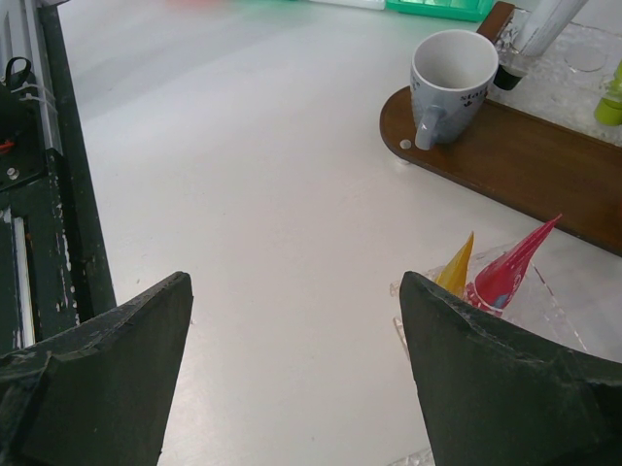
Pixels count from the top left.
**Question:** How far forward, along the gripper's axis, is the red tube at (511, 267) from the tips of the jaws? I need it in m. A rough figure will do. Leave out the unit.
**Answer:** 0.06

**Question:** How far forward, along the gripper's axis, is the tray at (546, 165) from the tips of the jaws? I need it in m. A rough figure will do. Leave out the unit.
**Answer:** 0.21

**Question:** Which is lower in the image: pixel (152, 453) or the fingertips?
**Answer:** Pixel (152, 453)

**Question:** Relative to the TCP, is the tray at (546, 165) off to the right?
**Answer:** Yes

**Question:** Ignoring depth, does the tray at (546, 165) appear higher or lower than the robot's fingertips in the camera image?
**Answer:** Higher

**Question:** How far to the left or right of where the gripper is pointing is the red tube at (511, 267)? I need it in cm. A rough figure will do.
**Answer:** right by 13

